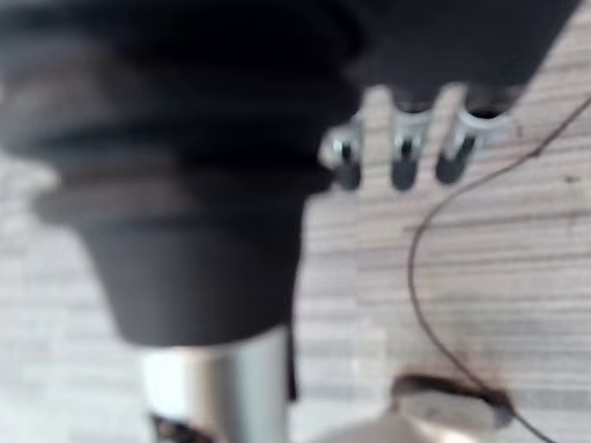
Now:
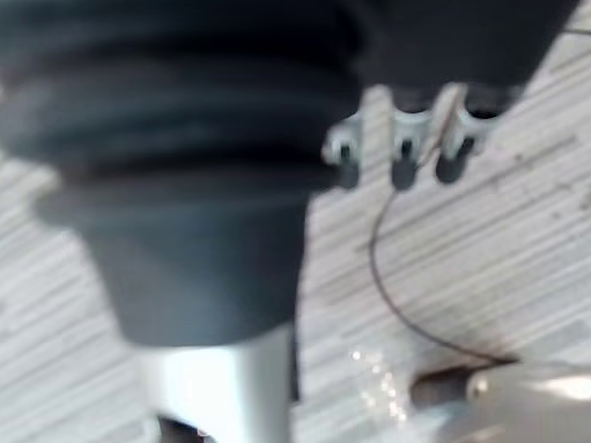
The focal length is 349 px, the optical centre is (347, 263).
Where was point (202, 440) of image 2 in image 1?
on the gripper
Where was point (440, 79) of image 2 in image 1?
on the gripper
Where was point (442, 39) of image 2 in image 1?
on the gripper
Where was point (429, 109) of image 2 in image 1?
on the gripper
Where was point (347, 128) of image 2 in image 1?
on the gripper
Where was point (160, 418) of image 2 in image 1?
on the gripper
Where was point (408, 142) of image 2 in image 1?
on the gripper
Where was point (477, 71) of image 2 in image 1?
on the gripper
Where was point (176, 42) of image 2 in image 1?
on the gripper
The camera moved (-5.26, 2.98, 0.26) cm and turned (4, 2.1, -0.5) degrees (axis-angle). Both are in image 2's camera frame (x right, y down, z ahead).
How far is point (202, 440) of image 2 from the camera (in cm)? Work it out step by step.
Match in image 1: it moves with the camera, so can't triangulate
Depth by eye ~ 5.5 cm
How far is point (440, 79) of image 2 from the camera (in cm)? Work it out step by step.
Match in image 1: it moves with the camera, so can't triangulate
Depth by eye ~ 7.7 cm
